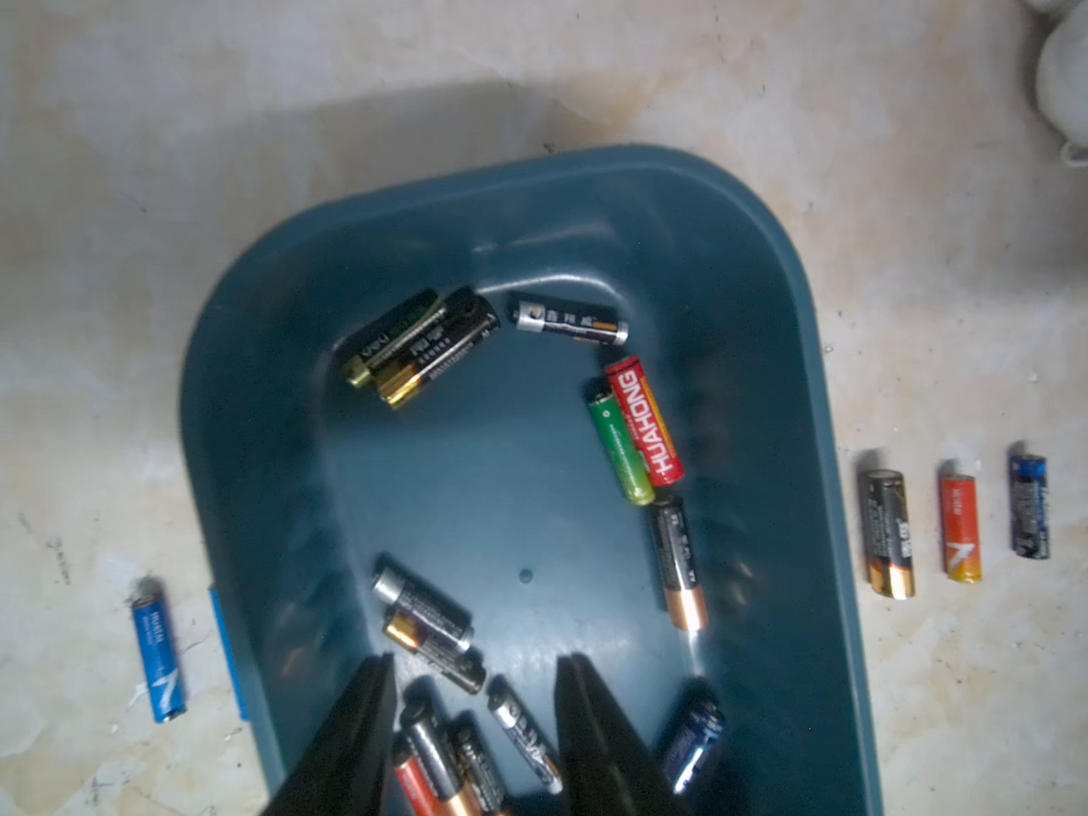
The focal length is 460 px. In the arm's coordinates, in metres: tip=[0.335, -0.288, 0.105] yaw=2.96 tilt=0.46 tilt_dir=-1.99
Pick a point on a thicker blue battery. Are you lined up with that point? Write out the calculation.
Thicker blue battery: at (147, 604)
Going straight down, the gripper lands at: (464, 547)
Gap right in the image ~ -0.114 m
Gap up in the image ~ -0.015 m
Image right, in the arm's axes = (cos(yaw), sin(yaw)) = (cos(2.96), sin(2.96)) = (-0.984, 0.181)
Image up, in the arm's axes = (-sin(yaw), cos(yaw)) = (-0.181, -0.984)
Move = gap right * image right + gap up * image up = -0.114 * (-0.984, 0.181) + (-0.015) * (-0.181, -0.984) = (0.115, -0.006) m
New position = tip + move = (0.335, -0.288) + (0.115, -0.006) = (0.450, -0.294) m
Length of the move = sqrt(0.115**2 + (-0.006)**2) = 0.115 m
Lined up (within 0.02 m)? 0.115 >= 0.02, so no
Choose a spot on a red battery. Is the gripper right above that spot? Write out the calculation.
Red battery: at (625, 374)
Going straight down, the gripper lands at: (464, 547)
Gap right in the image ~ 0.060 m
Gap up in the image ~ 0.063 m
Image right, in the arm's axes = (cos(yaw), sin(yaw)) = (cos(2.96), sin(2.96)) = (-0.984, 0.181)
Image up, in the arm's axes = (-sin(yaw), cos(yaw)) = (-0.181, -0.984)
Move = gap right * image right + gap up * image up = 0.060 * (-0.984, 0.181) + 0.063 * (-0.181, -0.984) = (-0.070, -0.051) m
New position = tip + move = (0.335, -0.288) + (-0.070, -0.051) = (0.265, -0.339) m
Length of the move = sqrt((-0.070)**2 + (-0.051)**2) = 0.087 m
Lined up (within 0.02 m)? 0.087 >= 0.02, so no
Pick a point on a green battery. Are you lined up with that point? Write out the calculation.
Green battery: at (607, 415)
Going straight down, the gripper lands at: (464, 547)
Gap right in the image ~ 0.054 m
Gap up in the image ~ 0.049 m
Image right, in the arm's axes = (cos(yaw), sin(yaw)) = (cos(2.96), sin(2.96)) = (-0.984, 0.181)
Image up, in the arm's axes = (-sin(yaw), cos(yaw)) = (-0.181, -0.984)
Move = gap right * image right + gap up * image up = 0.054 * (-0.984, 0.181) + 0.049 * (-0.181, -0.984) = (-0.062, -0.038) m
New position = tip + move = (0.335, -0.288) + (-0.062, -0.038) = (0.273, -0.326) m
Length of the move = sqrt((-0.062)**2 + (-0.038)**2) = 0.073 m
Lined up (within 0.02 m)? 0.073 >= 0.02, so no
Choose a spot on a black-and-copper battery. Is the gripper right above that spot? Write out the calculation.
Black-and-copper battery: at (887, 535)
Going straight down, the gripper lands at: (464, 547)
Gap right in the image ~ 0.176 m
Gap up in the image ~ 0.001 m
Image right, in the arm's axes = (cos(yaw), sin(yaw)) = (cos(2.96), sin(2.96)) = (-0.984, 0.181)
Image up, in the arm's axes = (-sin(yaw), cos(yaw)) = (-0.181, -0.984)
Move = gap right * image right + gap up * image up = 0.176 * (-0.984, 0.181) + 0.001 * (-0.181, -0.984) = (-0.173, 0.031) m
New position = tip + move = (0.335, -0.288) + (-0.173, 0.031) = (0.162, -0.257) m
Length of the move = sqrt((-0.173)**2 + 0.031**2) = 0.176 m
Lined up (within 0.02 m)? 0.176 >= 0.02, so no
